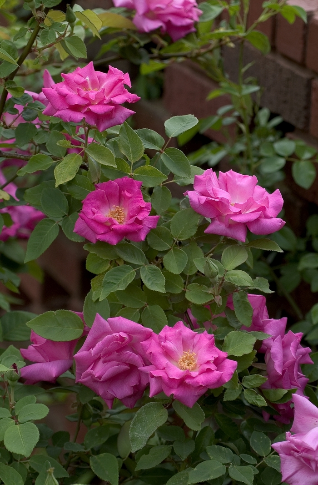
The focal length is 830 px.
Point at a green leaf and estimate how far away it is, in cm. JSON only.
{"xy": [57, 325], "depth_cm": 72.6}
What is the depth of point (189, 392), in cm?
65.4
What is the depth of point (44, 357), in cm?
74.9
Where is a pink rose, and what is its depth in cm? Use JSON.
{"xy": [235, 204], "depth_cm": 70.9}
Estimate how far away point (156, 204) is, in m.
0.739
